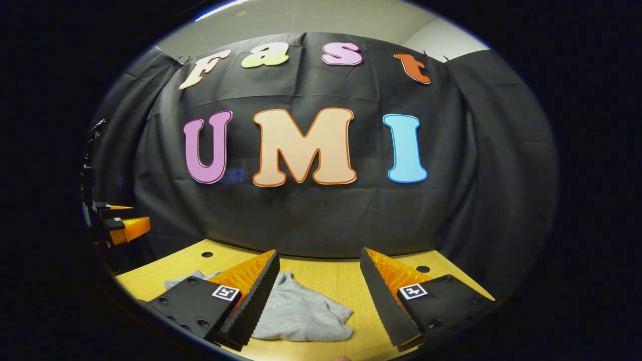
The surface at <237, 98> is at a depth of 520 mm.
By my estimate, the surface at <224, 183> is 549 mm from the camera.
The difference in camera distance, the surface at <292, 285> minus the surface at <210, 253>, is -165 mm.
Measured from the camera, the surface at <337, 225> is 549 mm away.
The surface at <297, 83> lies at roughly 542 mm from the camera.
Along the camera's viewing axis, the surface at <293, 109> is 542 mm out.
